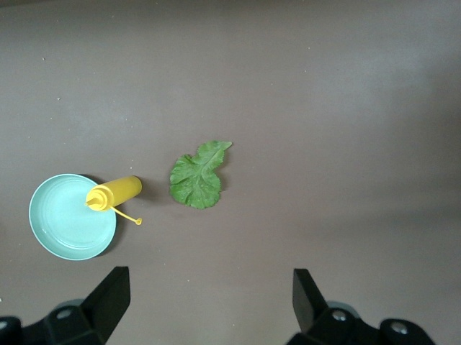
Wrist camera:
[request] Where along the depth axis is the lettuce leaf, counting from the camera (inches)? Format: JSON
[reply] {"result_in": 23.5}
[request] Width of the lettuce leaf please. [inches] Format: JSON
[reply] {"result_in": 4.0}
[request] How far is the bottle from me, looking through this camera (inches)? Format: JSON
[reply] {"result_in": 19.2}
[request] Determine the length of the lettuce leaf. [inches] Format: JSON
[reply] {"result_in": 5.6}
